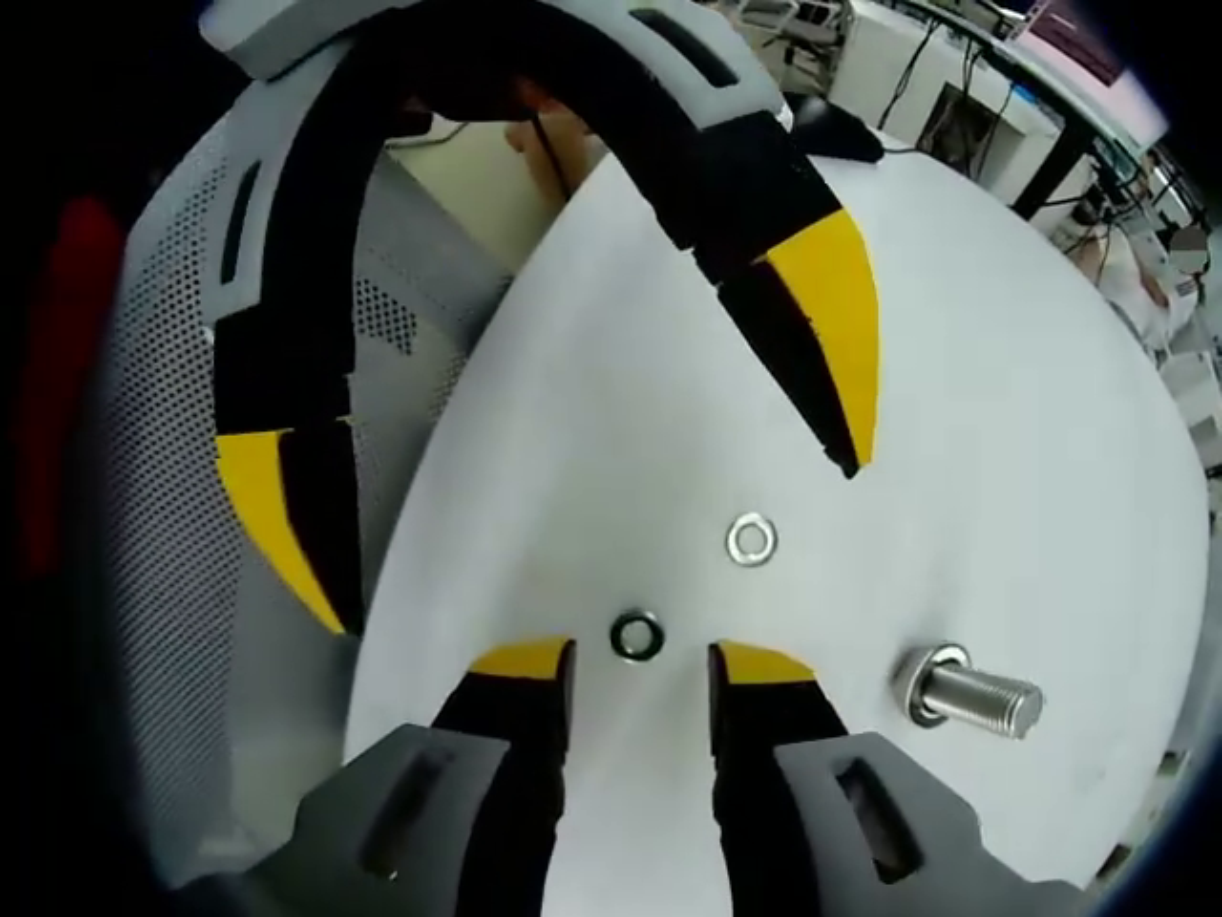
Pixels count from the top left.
**Question:** To push the large bolt seen at (940, 688) off the farther of the photo's left and right edges, which side of it do I poke, left or right?
**Answer:** right

**Question:** Treating the image as a 2D array with row 0 at the bottom, is the large bolt seen at (940, 688) in a lower-numbered row than the small washer seen at (749, 524)?
**Answer:** yes

**Question:** After the wrist spins the camera half a turn around its viewing axis, where would the small washer seen at (749, 524) be relative to the large bolt seen at (940, 688): left or right?
**Answer:** right

